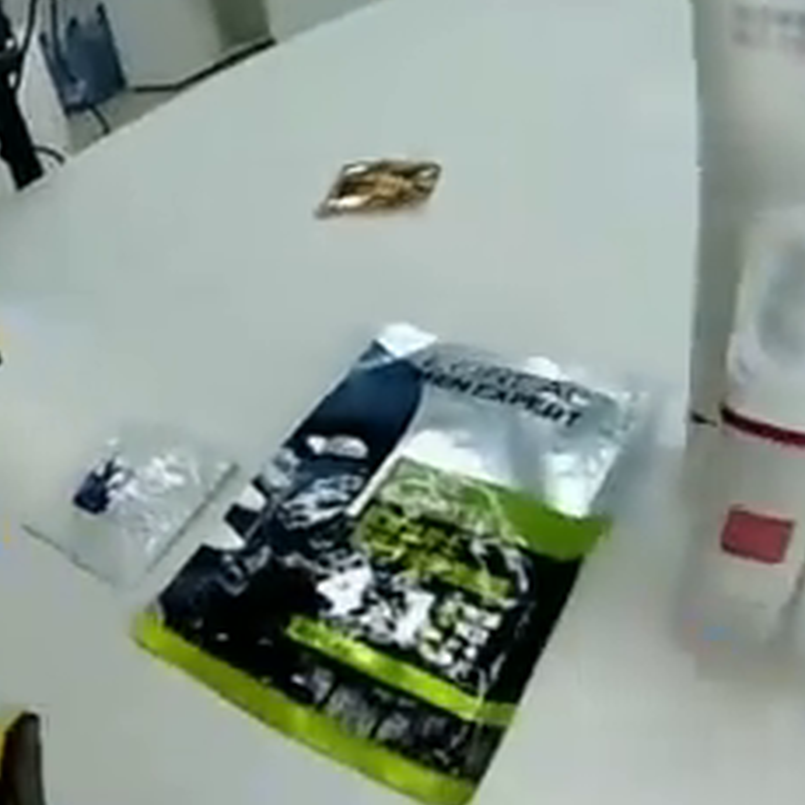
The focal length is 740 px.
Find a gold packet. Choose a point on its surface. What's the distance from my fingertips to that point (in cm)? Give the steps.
Where the fingertips would meet: pixel (490, 694), depth ≈ 12.8 cm
Gold packet: pixel (372, 187), depth ≈ 41.5 cm
Forward = object depth − fingertip depth = 41.5 − 12.8 = 28.7 cm
Right of the fingertips ≈ -4.4 cm
Down from the fingertips ≈ -17.5 cm
Straight-line distance = √(forward² + right² + down²) = √(28.7² + (-4.4)² + (-17.5)²) = 33.9 cm
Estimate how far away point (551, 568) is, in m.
0.201
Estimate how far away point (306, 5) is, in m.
2.670
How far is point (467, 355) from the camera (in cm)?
28.1
